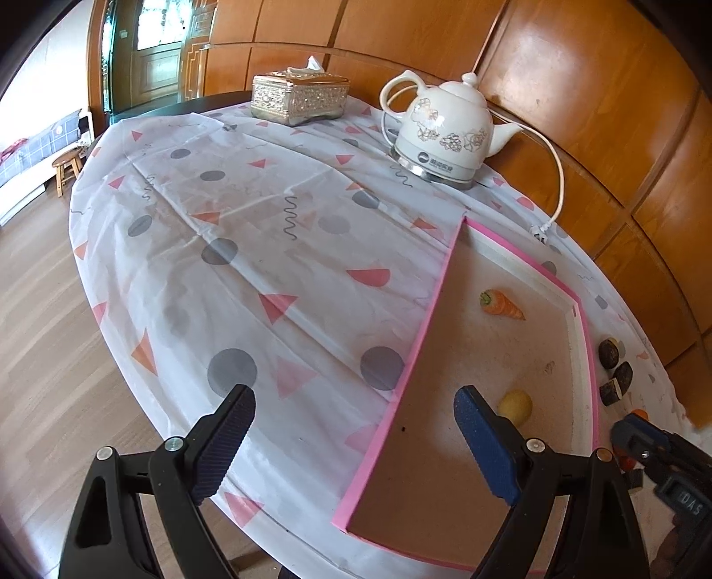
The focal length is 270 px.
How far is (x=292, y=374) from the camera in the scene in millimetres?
156

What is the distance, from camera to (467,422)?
9.5 cm

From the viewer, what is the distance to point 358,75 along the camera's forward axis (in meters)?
0.476

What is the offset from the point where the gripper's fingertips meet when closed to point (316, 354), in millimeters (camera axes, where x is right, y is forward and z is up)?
(-23, 37, 8)

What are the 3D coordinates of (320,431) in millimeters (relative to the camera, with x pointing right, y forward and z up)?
(-18, 142, -67)

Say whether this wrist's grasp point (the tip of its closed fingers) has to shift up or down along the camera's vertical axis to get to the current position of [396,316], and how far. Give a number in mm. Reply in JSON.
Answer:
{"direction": "up", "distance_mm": 31}

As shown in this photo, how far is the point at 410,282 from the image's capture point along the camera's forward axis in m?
0.230

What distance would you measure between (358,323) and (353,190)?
7.09 inches

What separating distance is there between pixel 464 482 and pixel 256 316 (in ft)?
0.565

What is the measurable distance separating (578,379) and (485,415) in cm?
21.8

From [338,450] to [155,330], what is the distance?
145 millimetres

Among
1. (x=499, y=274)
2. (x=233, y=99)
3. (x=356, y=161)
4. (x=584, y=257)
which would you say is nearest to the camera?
(x=499, y=274)

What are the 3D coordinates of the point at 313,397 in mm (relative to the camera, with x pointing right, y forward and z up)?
(-23, 151, -50)

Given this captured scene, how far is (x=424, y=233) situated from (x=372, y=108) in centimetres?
45.0

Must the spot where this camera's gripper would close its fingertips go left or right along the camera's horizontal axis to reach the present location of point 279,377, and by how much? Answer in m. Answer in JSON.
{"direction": "left", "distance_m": 0.043}

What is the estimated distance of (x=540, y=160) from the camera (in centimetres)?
36.6

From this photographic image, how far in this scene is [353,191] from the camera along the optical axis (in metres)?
0.295

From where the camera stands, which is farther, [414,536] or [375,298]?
[375,298]

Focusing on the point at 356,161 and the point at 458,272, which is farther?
the point at 356,161

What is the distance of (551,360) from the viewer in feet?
0.716

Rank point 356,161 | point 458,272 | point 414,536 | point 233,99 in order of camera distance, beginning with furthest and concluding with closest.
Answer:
point 233,99 → point 356,161 → point 458,272 → point 414,536

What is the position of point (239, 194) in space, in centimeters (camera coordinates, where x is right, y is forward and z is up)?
(-11.9, 24.9, 12.0)

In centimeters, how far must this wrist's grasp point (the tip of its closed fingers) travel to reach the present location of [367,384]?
3.6

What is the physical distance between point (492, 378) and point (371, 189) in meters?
0.247

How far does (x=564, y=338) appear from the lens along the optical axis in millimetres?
243

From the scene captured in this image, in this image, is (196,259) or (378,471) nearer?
(378,471)

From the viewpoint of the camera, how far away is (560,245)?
40.1 centimetres
